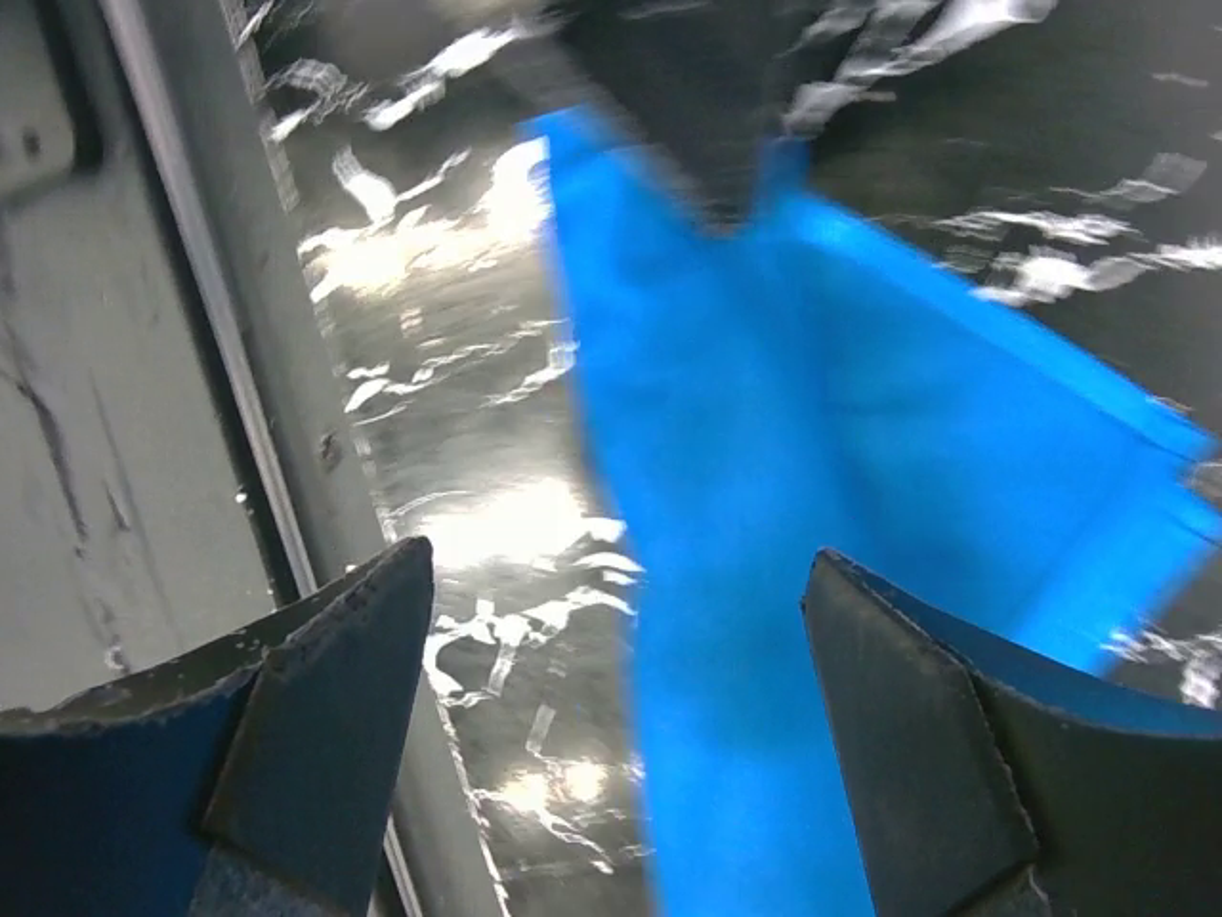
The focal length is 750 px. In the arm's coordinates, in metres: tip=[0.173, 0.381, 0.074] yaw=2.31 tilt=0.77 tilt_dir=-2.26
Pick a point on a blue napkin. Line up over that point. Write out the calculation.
Blue napkin: at (795, 390)
Where the gripper would land: (644, 510)
Error right in the picture ≈ 0.042 m
Error up in the picture ≈ 0.034 m
Picture right, in the arm's axes = (cos(yaw), sin(yaw)) = (cos(2.31), sin(2.31)) = (-0.674, 0.739)
Picture up, in the arm's axes = (-sin(yaw), cos(yaw)) = (-0.739, -0.674)
Move = error right · picture right + error up · picture up = 0.042 · (-0.674, 0.739) + 0.034 · (-0.739, -0.674) = (-0.053, 0.008) m
Goal = tip + move = (0.173, 0.381) + (-0.053, 0.008) = (0.120, 0.389) m
Distance to move = √((-0.053)² + 0.008²) = 0.054 m
Already lined up (within 0.02 m)? 0.054 ≥ 0.02, so no
